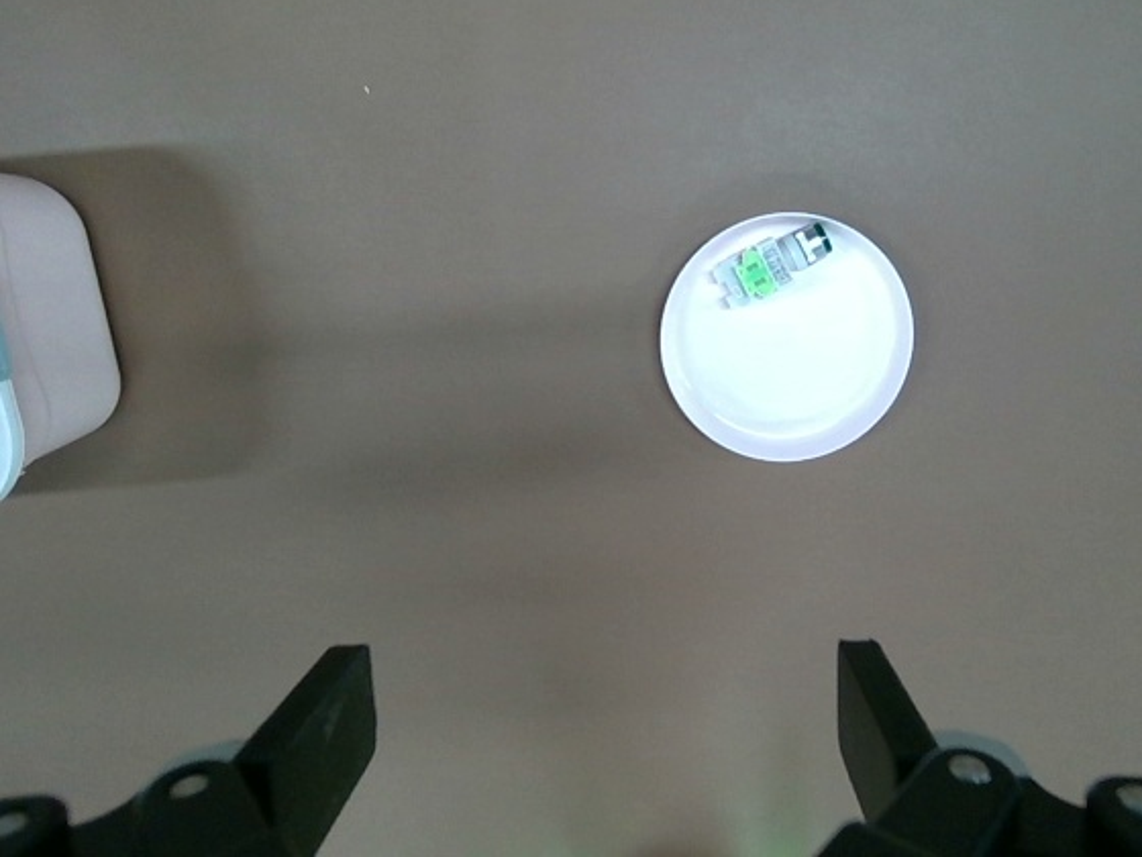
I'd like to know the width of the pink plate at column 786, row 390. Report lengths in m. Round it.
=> 0.19 m
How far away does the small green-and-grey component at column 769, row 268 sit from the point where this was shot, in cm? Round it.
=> 55 cm
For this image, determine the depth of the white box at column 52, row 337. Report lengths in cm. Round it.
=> 53 cm
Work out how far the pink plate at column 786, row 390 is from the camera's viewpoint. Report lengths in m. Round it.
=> 0.60 m
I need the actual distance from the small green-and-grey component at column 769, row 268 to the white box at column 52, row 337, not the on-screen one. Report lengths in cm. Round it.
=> 49 cm
